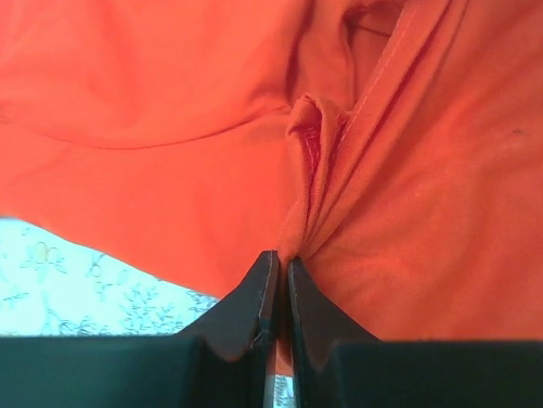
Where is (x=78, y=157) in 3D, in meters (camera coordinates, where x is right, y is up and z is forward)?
(-0.104, 0.025, 0.231)

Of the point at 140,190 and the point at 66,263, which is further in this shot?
the point at 66,263

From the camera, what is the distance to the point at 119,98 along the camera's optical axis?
0.224 metres

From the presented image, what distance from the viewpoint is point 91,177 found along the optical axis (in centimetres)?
22.8

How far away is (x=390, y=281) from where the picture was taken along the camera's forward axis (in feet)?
0.523

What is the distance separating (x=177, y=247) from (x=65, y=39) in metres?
0.135

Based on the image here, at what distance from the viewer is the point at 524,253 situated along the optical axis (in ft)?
0.507

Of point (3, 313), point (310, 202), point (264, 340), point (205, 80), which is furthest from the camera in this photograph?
point (3, 313)

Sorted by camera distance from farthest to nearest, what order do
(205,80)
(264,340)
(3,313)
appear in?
(3,313) > (205,80) > (264,340)

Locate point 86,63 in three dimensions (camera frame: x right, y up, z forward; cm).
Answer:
(-10.0, 7.6, 23.2)

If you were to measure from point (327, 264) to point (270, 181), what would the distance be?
47mm

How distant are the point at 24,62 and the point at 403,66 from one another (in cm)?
21.4

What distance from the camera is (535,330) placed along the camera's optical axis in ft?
0.499

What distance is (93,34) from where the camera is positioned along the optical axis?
9.15 inches

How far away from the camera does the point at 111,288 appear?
231mm

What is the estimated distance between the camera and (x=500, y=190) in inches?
6.19

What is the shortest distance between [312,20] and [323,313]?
141 mm

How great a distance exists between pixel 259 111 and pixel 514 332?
136mm

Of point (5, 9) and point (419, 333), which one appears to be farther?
point (5, 9)

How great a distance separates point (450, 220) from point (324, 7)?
0.104m

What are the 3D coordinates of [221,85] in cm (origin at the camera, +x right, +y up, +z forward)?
(-2.3, 5.5, 19.9)

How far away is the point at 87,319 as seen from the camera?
23.5cm
